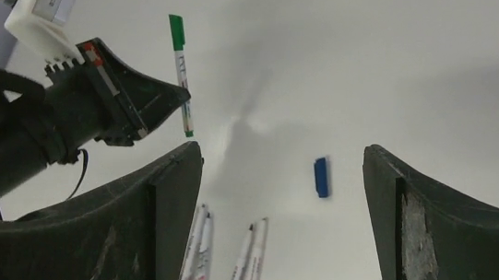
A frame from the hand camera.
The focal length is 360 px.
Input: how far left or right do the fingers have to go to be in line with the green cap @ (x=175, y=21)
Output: 132 mm to the left
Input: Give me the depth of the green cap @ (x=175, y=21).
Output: 401 mm
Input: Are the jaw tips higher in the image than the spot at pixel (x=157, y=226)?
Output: yes
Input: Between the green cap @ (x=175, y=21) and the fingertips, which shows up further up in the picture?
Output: the green cap @ (x=175, y=21)
